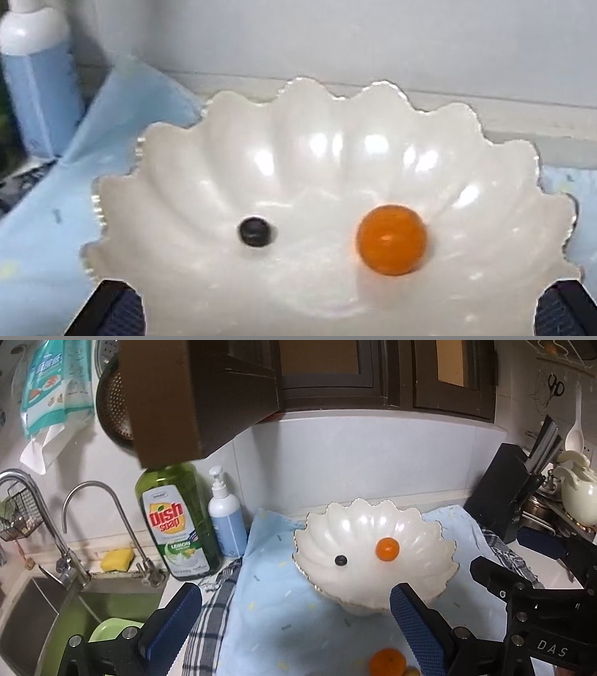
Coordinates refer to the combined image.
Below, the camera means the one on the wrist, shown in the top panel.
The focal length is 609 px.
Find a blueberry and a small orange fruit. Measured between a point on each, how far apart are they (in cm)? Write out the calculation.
Blueberry: at (255, 230), depth ~ 39.2 cm
Small orange fruit: at (391, 241), depth ~ 36.5 cm
Gap in the image plane ~ 8.7 cm
Depth gap = 39.2 - 36.5 = 2.7 cm
Total distance = sqrt(gap in the image plane**2 + depth gap**2) = sqrt(8.7**2 + 2.7**2) = 9.1 cm
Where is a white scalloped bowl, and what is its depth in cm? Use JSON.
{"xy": [332, 229], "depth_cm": 41.3}
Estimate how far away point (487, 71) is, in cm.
45.9
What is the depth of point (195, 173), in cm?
41.6
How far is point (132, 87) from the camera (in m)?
0.473
